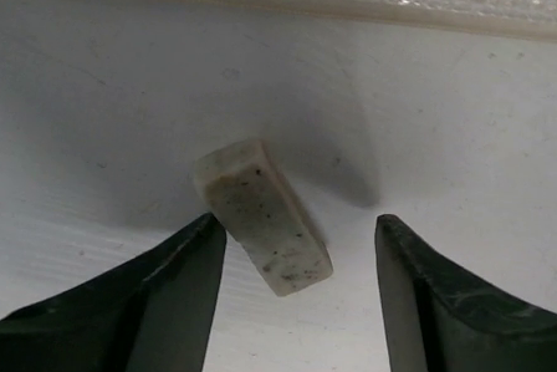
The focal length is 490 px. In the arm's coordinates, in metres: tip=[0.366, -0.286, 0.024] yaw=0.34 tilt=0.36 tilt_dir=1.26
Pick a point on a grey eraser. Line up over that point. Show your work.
Grey eraser: at (251, 198)
Spot straight below the gripper: (297, 221)
Error right in the picture ~ -0.013 m
Error up in the picture ~ 0.016 m
Picture right, in the arm's axes = (cos(yaw), sin(yaw)) = (cos(0.34), sin(0.34)) = (0.943, 0.333)
Picture up, in the arm's axes = (-sin(yaw), cos(yaw)) = (-0.333, 0.943)
Move = error right * picture right + error up * picture up = -0.013 * (0.943, 0.333) + 0.016 * (-0.333, 0.943) = (-0.018, 0.011) m
Goal = tip + move = (0.366, -0.286) + (-0.018, 0.011) = (0.348, -0.275) m
Length of the move = sqrt((-0.018)**2 + 0.011**2) = 0.021 m
Lined up to begin with (within 0.02 m)? 0.021 >= 0.02, so no
